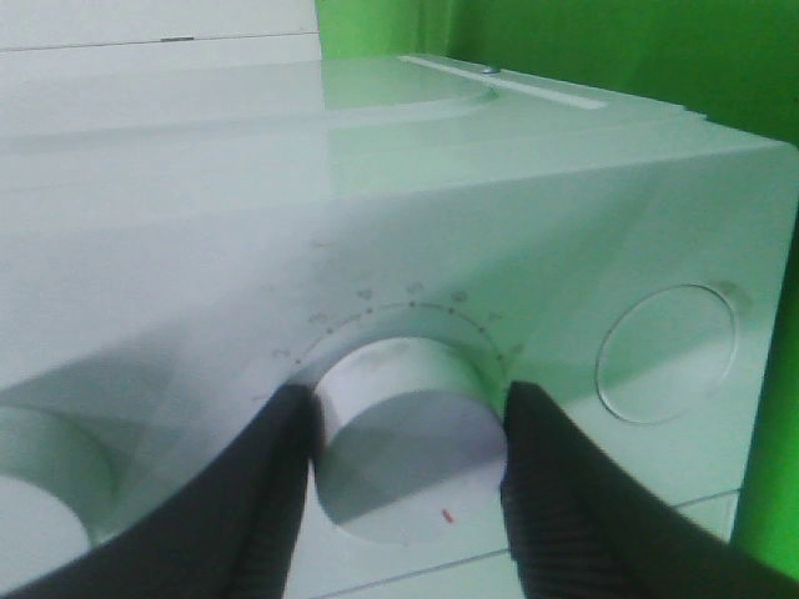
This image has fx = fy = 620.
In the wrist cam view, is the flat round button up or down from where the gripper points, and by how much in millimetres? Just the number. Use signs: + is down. -9
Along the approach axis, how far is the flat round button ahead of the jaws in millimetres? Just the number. 15
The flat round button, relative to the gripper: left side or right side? right
